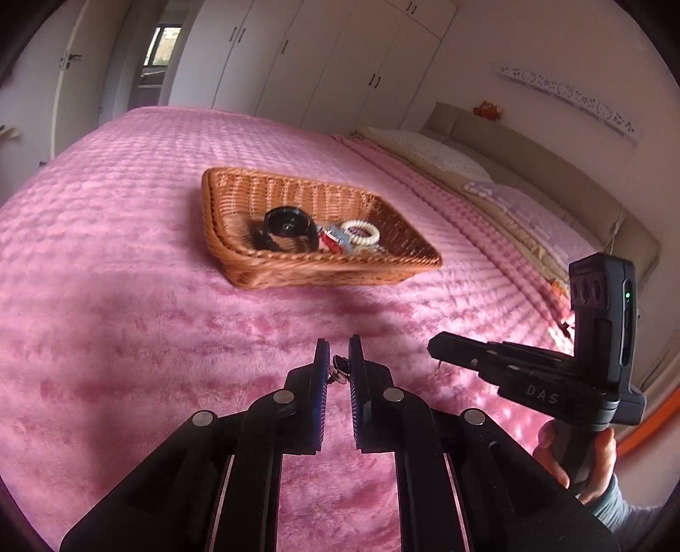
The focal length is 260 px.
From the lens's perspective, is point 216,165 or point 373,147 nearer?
point 216,165

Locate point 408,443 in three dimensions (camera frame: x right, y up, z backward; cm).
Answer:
(1.7, -4.1, -5.5)

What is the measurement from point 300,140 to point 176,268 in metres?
0.90

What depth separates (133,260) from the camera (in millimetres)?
196

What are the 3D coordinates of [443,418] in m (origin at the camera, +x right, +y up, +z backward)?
(0.031, -0.040, -0.065)

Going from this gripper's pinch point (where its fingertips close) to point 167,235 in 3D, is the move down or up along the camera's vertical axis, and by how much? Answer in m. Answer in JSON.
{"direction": "up", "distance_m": 0.085}

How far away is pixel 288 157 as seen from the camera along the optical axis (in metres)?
0.64

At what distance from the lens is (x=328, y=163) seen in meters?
0.75

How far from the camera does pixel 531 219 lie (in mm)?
758

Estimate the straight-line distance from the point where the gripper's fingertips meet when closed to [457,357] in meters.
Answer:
0.09

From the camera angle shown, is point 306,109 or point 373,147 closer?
point 373,147

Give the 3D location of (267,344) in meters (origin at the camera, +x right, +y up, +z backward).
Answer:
(-0.058, -0.051, -0.201)

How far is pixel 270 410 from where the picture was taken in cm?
6.7

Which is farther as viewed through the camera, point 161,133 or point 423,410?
point 161,133

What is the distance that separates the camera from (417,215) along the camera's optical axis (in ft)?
2.22

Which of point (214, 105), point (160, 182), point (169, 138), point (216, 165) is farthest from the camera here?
point (214, 105)

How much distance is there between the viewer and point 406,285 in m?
0.36

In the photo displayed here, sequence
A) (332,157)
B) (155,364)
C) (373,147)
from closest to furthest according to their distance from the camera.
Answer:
(155,364)
(332,157)
(373,147)

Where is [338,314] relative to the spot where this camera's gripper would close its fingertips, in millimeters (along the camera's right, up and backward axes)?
(-1, 1, -130)

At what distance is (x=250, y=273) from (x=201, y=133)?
0.65m

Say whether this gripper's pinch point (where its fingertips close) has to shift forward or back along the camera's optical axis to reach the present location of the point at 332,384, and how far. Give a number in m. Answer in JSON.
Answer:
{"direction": "forward", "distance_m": 0.065}

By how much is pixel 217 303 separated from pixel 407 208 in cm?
61.2

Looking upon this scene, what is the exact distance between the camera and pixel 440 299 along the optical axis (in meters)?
0.37

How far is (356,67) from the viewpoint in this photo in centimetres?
166.1

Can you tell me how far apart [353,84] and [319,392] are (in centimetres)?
241.3

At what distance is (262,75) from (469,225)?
181.2 centimetres

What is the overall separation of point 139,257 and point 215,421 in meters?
0.23
